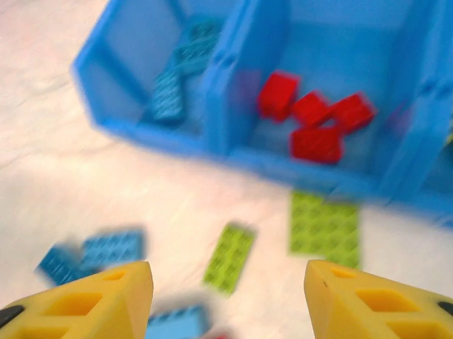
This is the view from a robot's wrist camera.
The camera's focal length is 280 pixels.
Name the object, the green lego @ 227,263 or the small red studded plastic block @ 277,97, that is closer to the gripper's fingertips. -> The green lego.
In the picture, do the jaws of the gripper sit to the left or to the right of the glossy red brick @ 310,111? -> Left.
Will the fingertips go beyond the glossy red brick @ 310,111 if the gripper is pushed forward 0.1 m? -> No.
